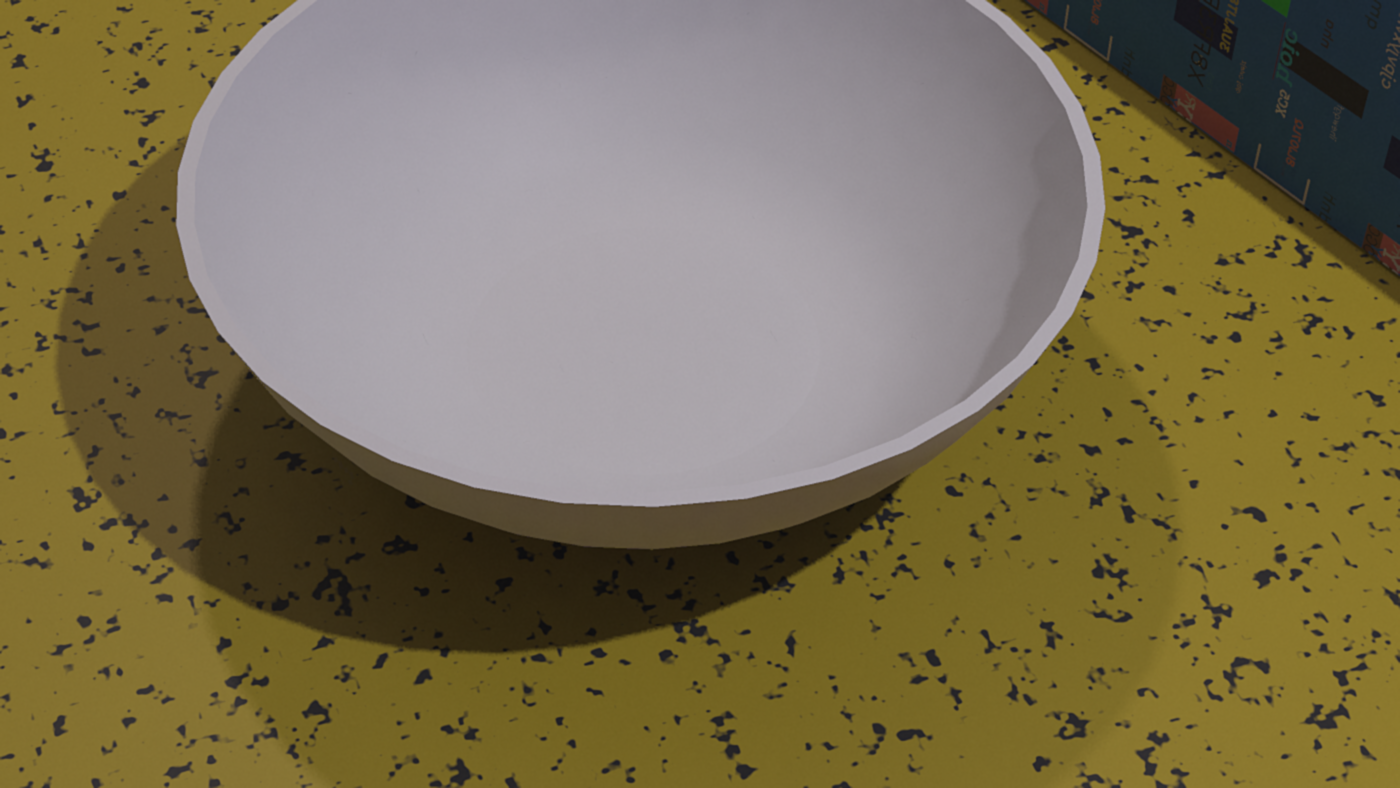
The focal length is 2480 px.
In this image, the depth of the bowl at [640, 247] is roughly 48.7cm.
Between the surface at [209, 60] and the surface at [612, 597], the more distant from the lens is the surface at [209, 60].
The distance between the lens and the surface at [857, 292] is 47.6cm.
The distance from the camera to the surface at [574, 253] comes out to 48.5cm.
